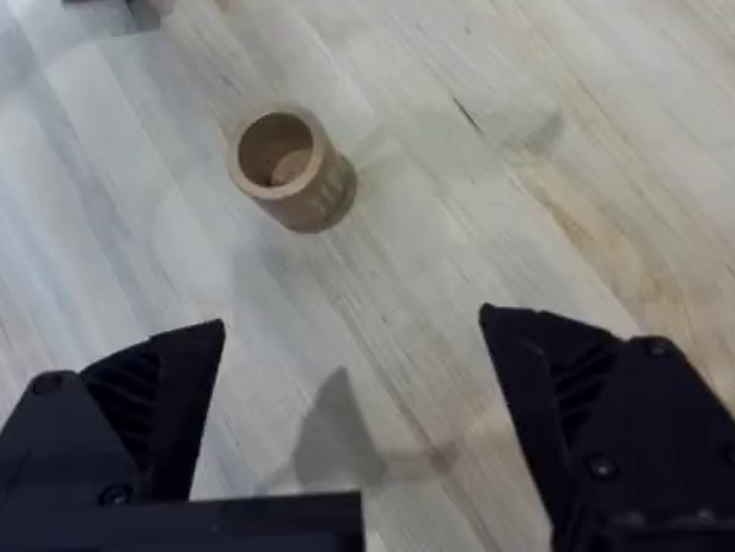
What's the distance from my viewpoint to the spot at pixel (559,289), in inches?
12.7

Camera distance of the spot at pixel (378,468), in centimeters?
32.0

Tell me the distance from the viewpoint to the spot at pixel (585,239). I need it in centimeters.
32.5

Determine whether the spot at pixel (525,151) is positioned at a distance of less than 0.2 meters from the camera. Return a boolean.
False

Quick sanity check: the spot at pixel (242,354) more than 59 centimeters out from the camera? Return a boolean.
False

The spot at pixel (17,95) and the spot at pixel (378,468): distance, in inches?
15.0

